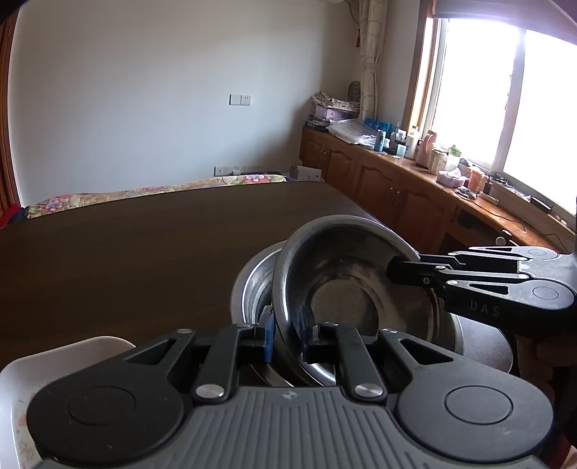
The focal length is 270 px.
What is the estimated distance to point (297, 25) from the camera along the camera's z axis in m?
1.58

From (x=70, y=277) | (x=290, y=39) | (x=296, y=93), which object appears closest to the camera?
(x=70, y=277)

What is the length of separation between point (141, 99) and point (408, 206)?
1.92 meters

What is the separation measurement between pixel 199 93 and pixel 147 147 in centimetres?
55.6

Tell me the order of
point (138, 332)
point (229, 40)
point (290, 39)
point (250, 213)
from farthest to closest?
1. point (290, 39)
2. point (229, 40)
3. point (250, 213)
4. point (138, 332)

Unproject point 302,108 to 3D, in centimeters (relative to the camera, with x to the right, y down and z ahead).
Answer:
(9.3, -120.3, 205.2)

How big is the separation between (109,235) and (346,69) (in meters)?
2.41

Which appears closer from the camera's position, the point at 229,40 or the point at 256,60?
the point at 229,40

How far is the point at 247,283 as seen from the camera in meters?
0.17

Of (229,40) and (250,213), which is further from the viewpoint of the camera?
(229,40)

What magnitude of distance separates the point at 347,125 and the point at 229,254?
185.0 centimetres

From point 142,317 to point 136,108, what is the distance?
1957 mm

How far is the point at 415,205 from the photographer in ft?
4.35

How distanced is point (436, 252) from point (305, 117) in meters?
1.57

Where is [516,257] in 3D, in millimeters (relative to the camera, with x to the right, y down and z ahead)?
(204, 6, 180)

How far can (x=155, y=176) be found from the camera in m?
1.86

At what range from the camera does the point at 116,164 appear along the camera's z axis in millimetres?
1657

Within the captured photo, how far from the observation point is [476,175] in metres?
1.14

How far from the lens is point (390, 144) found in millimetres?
1663

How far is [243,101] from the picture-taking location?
1.83 meters

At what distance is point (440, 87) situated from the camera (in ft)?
4.72

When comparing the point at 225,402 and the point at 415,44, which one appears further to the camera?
the point at 415,44

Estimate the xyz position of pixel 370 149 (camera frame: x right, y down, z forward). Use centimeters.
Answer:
(51.5, -65.9, 162.3)
